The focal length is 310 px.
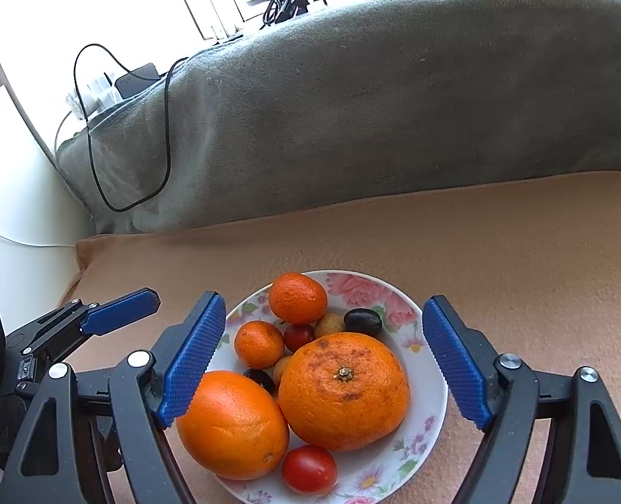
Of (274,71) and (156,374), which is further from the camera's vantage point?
(274,71)

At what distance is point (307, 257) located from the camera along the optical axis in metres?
0.290

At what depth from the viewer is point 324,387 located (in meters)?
0.146

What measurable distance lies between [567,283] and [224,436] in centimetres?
24.6

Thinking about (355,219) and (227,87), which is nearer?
(227,87)

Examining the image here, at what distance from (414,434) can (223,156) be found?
263 millimetres

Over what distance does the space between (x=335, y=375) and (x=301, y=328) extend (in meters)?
0.072

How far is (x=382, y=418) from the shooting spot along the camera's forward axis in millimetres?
139

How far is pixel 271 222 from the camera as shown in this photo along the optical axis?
33.4 centimetres

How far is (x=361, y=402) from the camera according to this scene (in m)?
0.139

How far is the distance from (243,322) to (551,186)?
29.9cm

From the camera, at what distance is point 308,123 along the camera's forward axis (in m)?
0.229

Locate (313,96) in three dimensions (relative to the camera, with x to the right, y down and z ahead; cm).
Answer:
(0.2, -11.7, 21.1)

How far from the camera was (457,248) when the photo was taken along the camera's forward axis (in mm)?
229

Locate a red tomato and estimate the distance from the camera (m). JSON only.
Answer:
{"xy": [310, 468], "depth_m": 0.134}

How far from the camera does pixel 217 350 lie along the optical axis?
23.0 centimetres

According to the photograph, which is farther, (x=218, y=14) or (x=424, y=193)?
(x=218, y=14)

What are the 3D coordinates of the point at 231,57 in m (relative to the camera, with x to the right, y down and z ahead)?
(-0.067, -0.156, 0.208)

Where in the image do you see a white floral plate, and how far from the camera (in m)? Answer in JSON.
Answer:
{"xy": [424, 415], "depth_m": 0.147}
